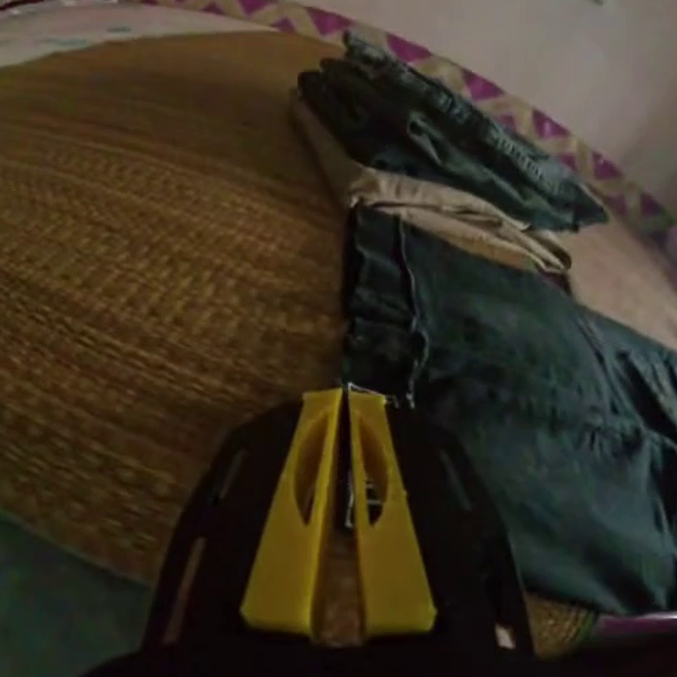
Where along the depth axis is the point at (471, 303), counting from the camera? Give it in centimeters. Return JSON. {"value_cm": 33.7}
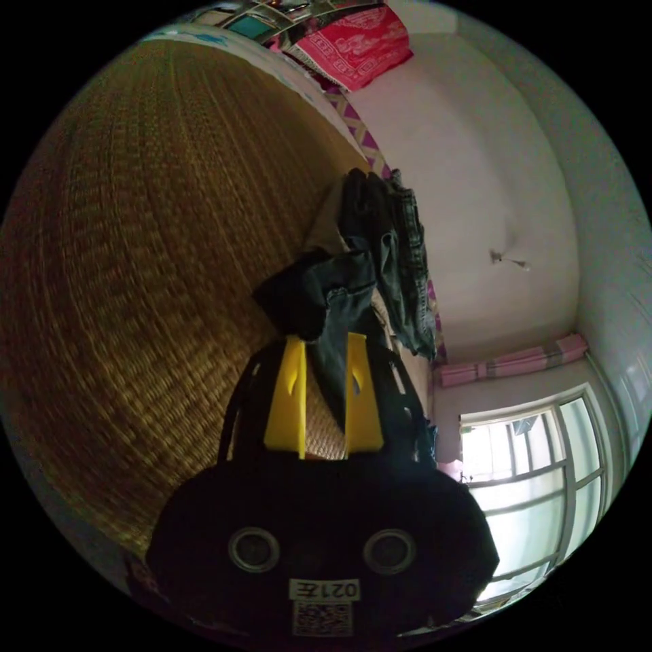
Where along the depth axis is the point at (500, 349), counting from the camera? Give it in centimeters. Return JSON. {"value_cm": 174.7}
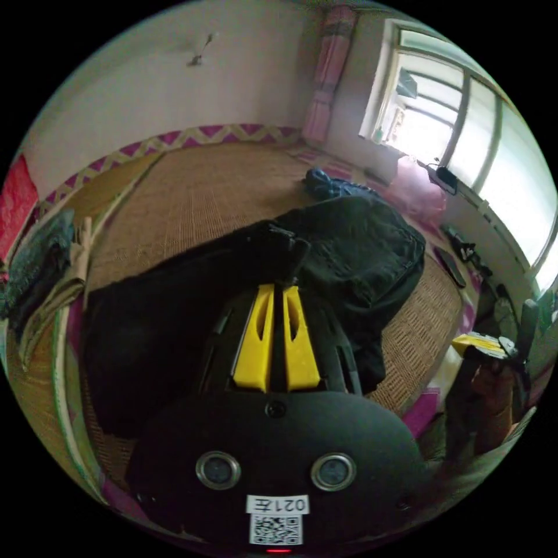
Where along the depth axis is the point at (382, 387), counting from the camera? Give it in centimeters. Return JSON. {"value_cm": 17.2}
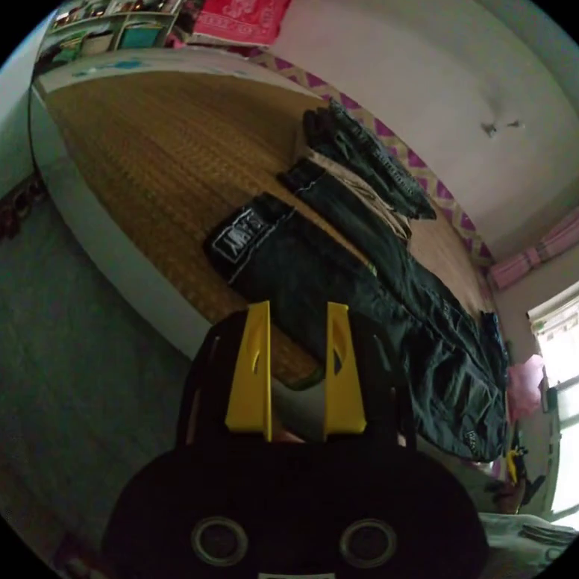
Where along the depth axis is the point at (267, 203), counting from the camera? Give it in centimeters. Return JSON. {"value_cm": 25.7}
